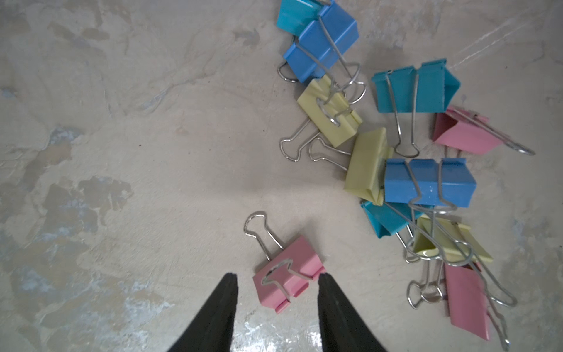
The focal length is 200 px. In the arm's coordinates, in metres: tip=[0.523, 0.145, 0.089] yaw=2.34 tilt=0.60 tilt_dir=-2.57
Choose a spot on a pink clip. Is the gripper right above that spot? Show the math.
Pink clip: at (287, 271)
Where the gripper would land: (268, 249)
Gap right in the image ≈ 0.014 m
Gap up in the image ≈ -0.011 m
Image right, in the arm's axes = (cos(yaw), sin(yaw)) = (cos(2.34), sin(2.34)) = (-0.696, 0.718)
Image up, in the arm's axes = (-sin(yaw), cos(yaw)) = (-0.718, -0.696)
Move = gap right × image right + gap up × image up = 0.014 × (-0.696, 0.718) + (-0.011) × (-0.718, -0.696) = (-0.002, 0.018) m
Target = tip + move = (0.523, 0.145) + (-0.002, 0.018) = (0.521, 0.163) m
Length of the move = √((-0.002)² + 0.018²) = 0.018 m
Lined up (within 0.02 m)? 0.018 < 0.02, so yes
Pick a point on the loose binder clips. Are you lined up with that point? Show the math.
Loose binder clips: at (423, 182)
Where the gripper would land: (268, 249)
Gap right in the image ≈ 0.105 m
Gap up in the image ≈ 0.050 m
Image right, in the arm's axes = (cos(yaw), sin(yaw)) = (cos(2.34), sin(2.34)) = (-0.696, 0.718)
Image up, in the arm's axes = (-sin(yaw), cos(yaw)) = (-0.718, -0.696)
Move = gap right × image right + gap up × image up = 0.105 × (-0.696, 0.718) + 0.050 × (-0.718, -0.696) = (-0.109, 0.041) m
Target = tip + move = (0.523, 0.145) + (-0.109, 0.041) = (0.414, 0.186) m
Length of the move = √((-0.109)² + 0.041²) = 0.116 m
Lined up (within 0.02 m)? 0.116 ≥ 0.02, so no
